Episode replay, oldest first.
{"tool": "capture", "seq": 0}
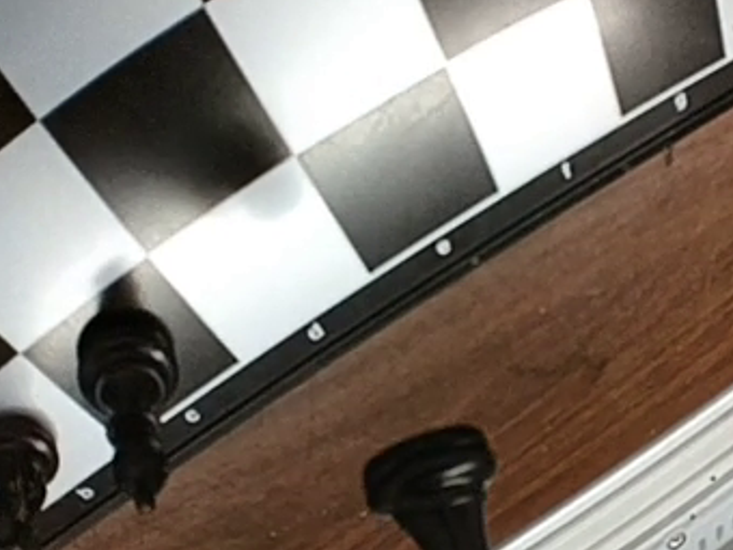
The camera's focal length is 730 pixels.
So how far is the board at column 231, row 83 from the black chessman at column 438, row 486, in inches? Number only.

2.8

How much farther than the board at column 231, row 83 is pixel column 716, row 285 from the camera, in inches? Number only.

3.9

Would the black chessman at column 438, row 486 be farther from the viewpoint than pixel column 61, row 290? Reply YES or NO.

NO

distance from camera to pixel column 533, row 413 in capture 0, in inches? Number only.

8.5

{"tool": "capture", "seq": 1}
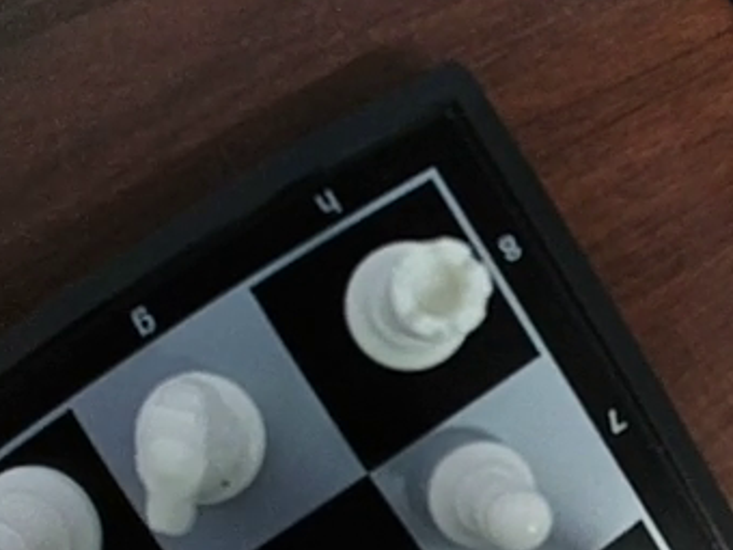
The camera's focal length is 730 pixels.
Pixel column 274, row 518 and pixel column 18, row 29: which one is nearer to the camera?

pixel column 274, row 518

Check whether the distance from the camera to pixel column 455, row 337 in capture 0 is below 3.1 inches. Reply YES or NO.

NO

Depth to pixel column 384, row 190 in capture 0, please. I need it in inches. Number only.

5.4

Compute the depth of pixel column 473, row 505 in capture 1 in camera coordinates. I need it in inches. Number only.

3.6

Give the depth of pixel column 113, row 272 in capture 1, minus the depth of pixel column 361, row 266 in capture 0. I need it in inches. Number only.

-1.7

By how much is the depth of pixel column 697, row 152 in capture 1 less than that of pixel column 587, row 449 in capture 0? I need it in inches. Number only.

4.2

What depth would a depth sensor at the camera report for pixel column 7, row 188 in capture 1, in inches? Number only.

4.7

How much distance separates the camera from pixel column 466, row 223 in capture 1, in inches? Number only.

4.2

